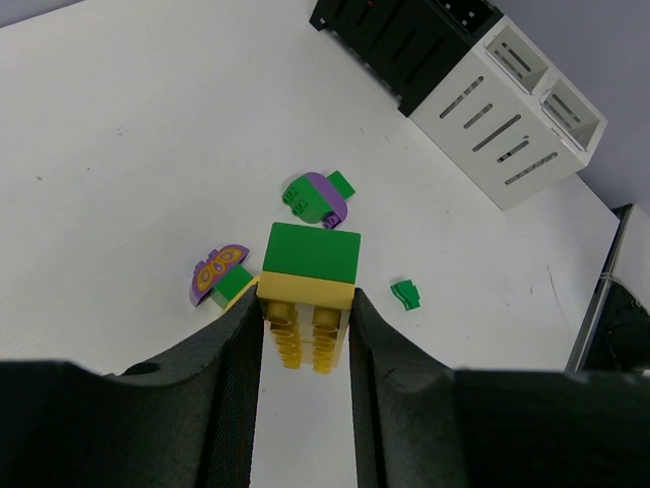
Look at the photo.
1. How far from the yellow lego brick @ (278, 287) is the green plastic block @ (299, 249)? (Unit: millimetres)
15 mm.
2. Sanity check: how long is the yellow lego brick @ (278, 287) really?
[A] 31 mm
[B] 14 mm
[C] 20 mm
[A]
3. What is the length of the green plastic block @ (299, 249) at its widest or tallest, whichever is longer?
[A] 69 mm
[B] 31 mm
[B]
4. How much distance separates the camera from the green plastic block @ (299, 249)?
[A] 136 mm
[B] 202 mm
[A]
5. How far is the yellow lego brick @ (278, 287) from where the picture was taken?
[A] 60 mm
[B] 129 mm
[B]
